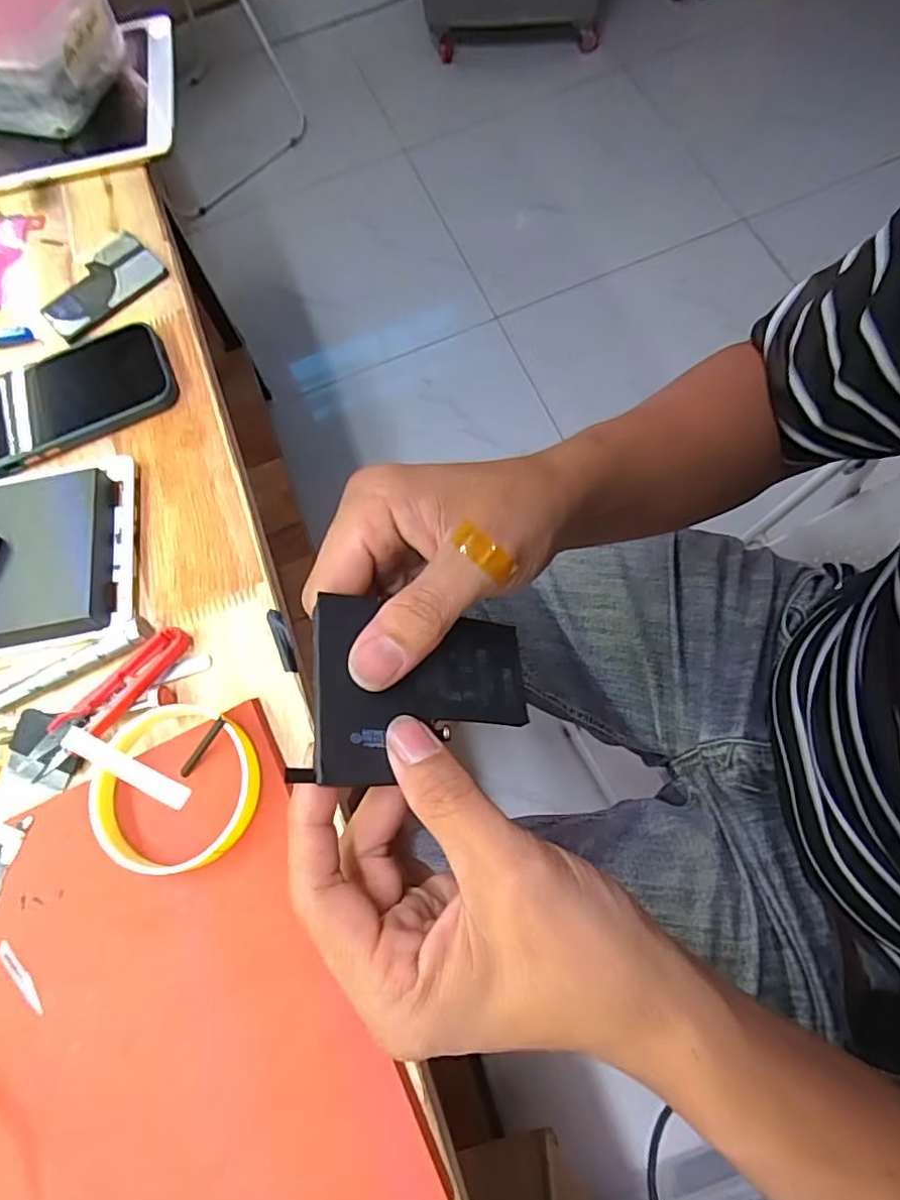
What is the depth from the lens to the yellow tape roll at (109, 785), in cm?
30.1
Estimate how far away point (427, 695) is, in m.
0.214
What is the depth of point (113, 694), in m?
0.311
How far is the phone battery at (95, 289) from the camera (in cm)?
42.8
